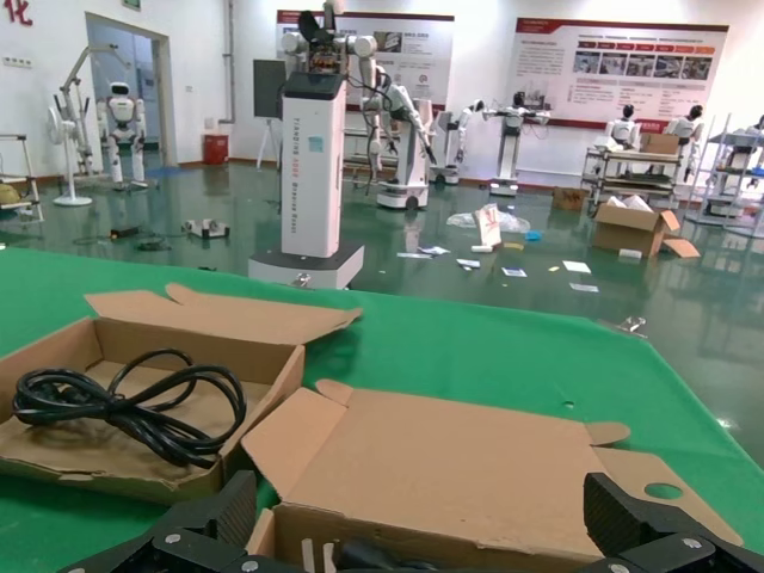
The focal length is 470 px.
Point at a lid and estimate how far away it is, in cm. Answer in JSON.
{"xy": [229, 316], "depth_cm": 61.6}
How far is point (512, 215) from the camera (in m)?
5.699
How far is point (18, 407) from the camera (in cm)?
38.3
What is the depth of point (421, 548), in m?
0.275
